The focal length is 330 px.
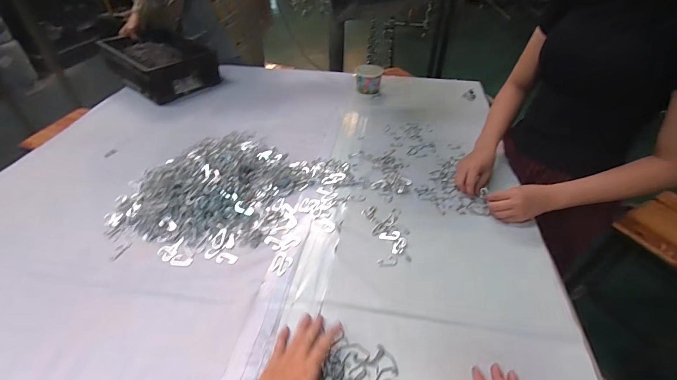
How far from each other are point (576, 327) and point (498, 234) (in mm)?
197

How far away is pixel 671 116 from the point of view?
0.538 m

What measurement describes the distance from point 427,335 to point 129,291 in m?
0.489

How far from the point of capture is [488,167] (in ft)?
2.348

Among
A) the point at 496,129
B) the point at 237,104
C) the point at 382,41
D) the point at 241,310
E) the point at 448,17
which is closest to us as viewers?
the point at 241,310

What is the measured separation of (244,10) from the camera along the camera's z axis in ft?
4.135

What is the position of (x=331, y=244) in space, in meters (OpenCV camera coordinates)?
(-0.014, 0.104, 0.629)

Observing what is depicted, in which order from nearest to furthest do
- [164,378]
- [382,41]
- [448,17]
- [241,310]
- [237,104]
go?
1. [164,378]
2. [241,310]
3. [237,104]
4. [448,17]
5. [382,41]

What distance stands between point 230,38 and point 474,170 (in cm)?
109.0

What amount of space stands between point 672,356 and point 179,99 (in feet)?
5.727

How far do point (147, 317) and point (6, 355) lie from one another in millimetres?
195

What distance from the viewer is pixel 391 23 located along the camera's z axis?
201.5cm

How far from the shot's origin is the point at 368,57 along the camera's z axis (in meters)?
2.239

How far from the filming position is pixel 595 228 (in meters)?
0.763

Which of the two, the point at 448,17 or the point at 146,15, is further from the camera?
the point at 448,17

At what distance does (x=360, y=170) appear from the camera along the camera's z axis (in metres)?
0.803

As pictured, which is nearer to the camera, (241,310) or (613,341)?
(241,310)

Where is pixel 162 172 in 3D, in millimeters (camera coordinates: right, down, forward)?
(-376, -37, 704)

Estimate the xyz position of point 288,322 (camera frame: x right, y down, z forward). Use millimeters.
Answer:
(-77, 205, 509)

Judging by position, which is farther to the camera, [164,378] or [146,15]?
[146,15]

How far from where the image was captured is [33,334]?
49.6 centimetres

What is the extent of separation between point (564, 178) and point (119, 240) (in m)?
0.891

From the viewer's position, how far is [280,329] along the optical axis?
0.501 m
